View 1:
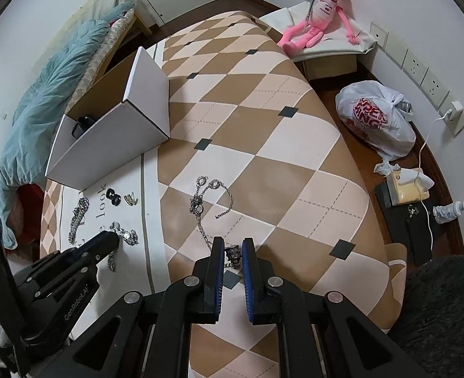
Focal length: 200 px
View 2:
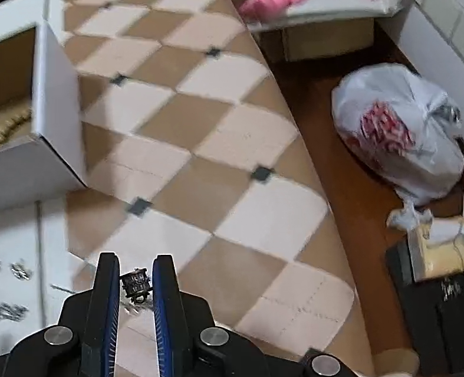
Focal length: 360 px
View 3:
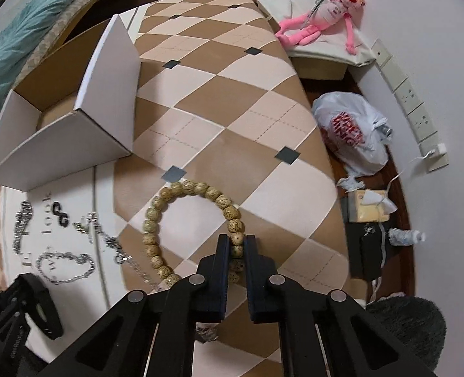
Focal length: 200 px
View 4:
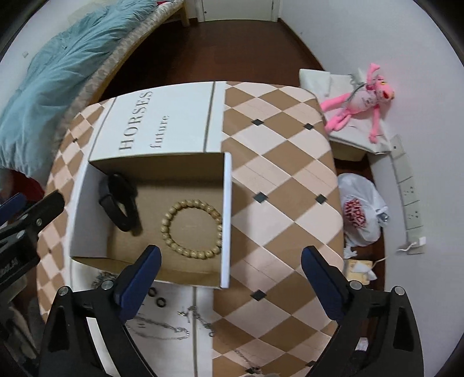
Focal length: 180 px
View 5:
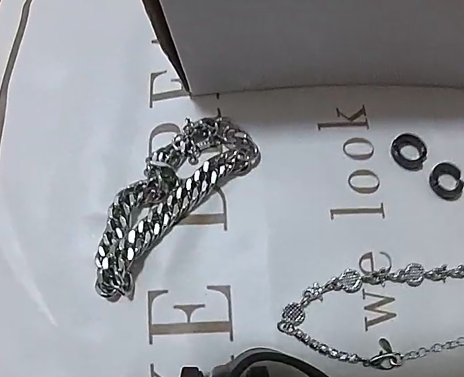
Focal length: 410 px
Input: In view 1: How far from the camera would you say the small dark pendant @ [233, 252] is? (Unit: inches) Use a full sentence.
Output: In camera coordinates, the small dark pendant @ [233, 252] has a depth of 5.4 inches.
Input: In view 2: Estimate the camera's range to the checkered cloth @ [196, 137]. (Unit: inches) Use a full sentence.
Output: The depth of the checkered cloth @ [196, 137] is 10.1 inches.
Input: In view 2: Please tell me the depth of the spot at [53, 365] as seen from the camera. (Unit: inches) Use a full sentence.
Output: The distance between the lens and the spot at [53, 365] is 2.5 inches.
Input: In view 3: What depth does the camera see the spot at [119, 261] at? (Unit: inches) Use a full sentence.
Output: The spot at [119, 261] has a depth from the camera of 5.0 inches.
